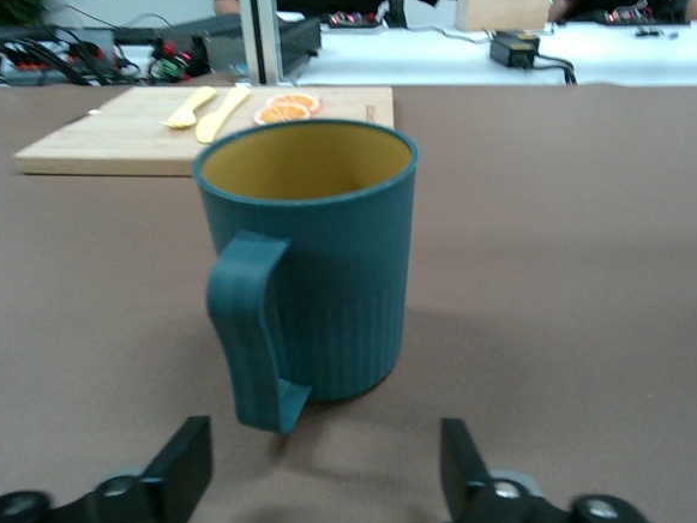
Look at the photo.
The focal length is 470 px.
Does the camera see the spot at (164, 450) from a shorter distance than the spot at (245, 410)? Answer yes or no. Yes
Tell which is farther away: the spot at (173, 214) or the spot at (43, 136). The spot at (43, 136)
Please report the distance between the lens and the cup at pixel (310, 265). 0.151 m
As seen in the photo, which lies farther from the camera: the spot at (463, 145) or the spot at (536, 475)? The spot at (463, 145)
Check whether the distance from the camera to the spot at (685, 254) is below 0.14 m. Answer yes or no. No
How far from the spot at (173, 214) is the cup at pixel (310, 265)? 0.229 m
Distance from the spot at (164, 450) to the spot at (245, 410)? 0.034 m
